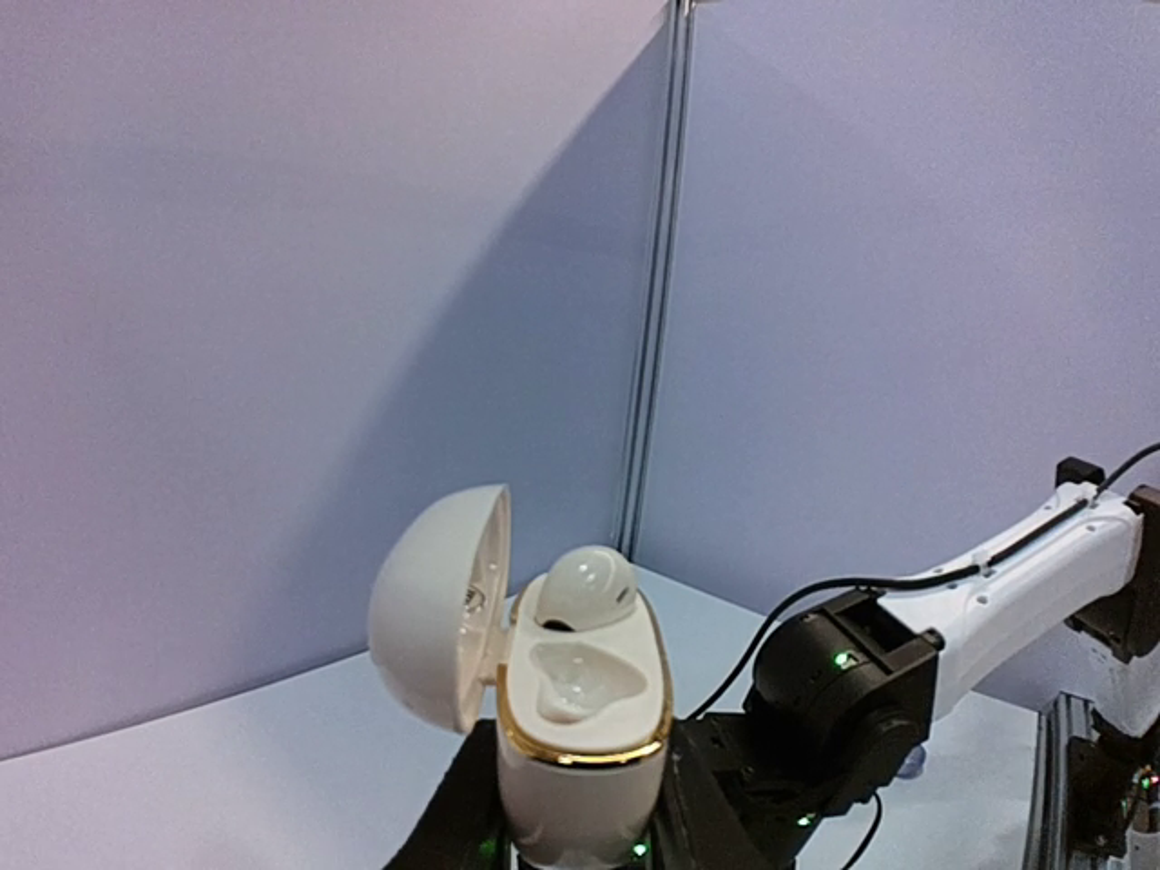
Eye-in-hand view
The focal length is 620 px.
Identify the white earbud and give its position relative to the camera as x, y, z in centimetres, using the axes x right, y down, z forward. (0.2, 2.3, 8.6)
